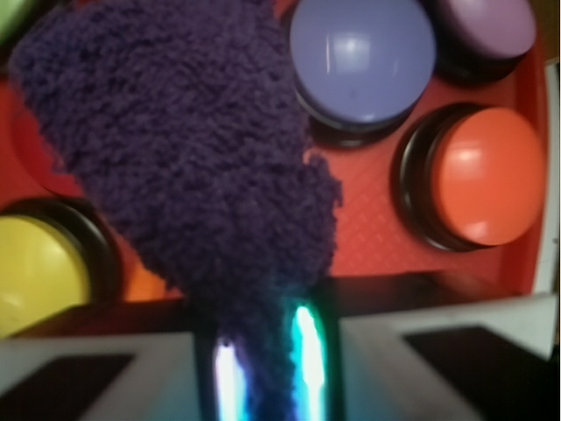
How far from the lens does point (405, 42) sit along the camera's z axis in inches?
4.78

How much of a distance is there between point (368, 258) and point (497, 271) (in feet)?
0.304

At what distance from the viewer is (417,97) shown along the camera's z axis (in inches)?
4.96

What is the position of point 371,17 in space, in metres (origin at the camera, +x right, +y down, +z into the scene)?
(0.046, -0.086, 0.120)

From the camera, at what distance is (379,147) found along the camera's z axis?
0.161 meters

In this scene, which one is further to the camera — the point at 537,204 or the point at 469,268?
the point at 469,268

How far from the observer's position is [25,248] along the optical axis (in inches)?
5.17

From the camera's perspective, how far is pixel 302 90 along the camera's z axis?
127mm

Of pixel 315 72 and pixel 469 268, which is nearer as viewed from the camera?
pixel 315 72

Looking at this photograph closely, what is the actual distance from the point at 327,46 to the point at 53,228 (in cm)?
15.4

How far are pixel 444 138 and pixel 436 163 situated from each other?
13 millimetres

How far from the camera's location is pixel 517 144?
13.2 centimetres

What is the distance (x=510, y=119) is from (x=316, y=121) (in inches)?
3.77

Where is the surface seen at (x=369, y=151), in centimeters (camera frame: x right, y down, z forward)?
(5.8, -3.6, 16.1)

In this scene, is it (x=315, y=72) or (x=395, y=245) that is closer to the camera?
(x=315, y=72)

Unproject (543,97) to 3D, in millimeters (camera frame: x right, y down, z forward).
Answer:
(168, -71, 154)

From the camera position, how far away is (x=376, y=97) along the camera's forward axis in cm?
12.6

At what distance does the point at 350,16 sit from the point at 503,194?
0.367ft

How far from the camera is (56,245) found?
13.3cm

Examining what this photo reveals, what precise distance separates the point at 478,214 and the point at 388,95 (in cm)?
7.3

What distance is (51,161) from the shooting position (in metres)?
0.128
